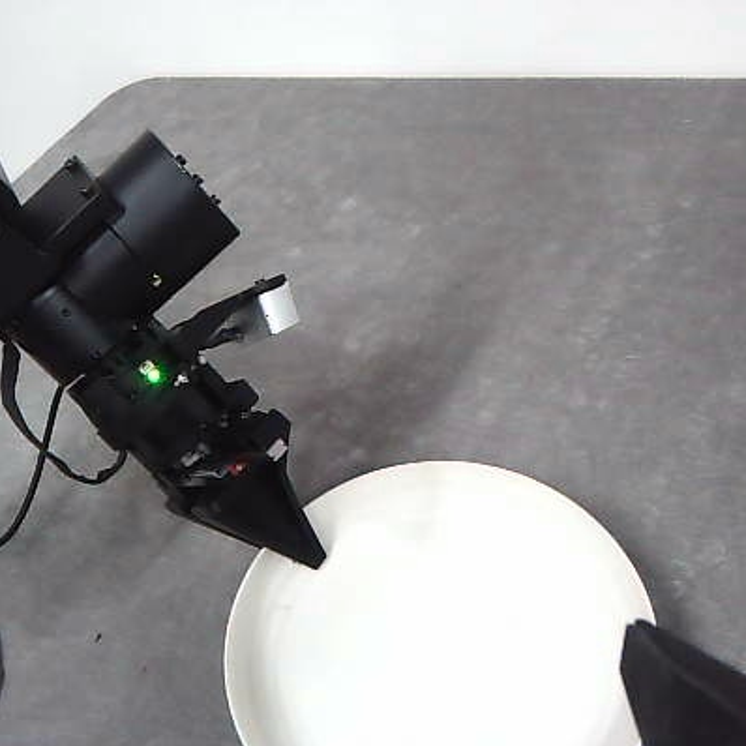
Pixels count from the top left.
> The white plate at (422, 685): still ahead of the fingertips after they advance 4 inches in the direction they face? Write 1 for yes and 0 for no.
1
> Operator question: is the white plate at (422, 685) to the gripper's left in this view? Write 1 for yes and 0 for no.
0
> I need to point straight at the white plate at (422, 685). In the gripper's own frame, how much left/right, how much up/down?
right: 2.2 inches / down: 7.6 inches
